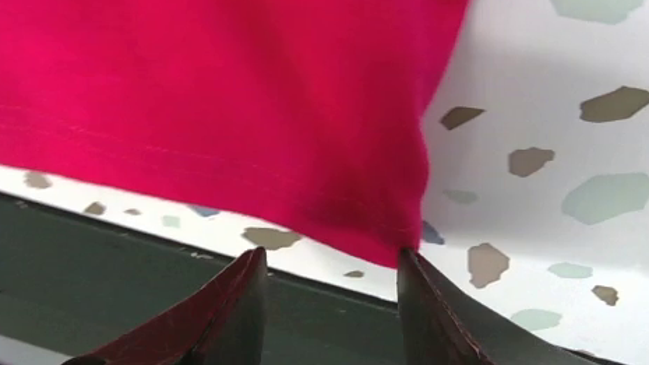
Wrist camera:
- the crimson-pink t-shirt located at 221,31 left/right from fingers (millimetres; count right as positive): -24
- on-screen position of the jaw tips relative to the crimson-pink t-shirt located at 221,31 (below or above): below
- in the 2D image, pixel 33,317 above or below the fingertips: below
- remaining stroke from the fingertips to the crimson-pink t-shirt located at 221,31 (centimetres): 2.3
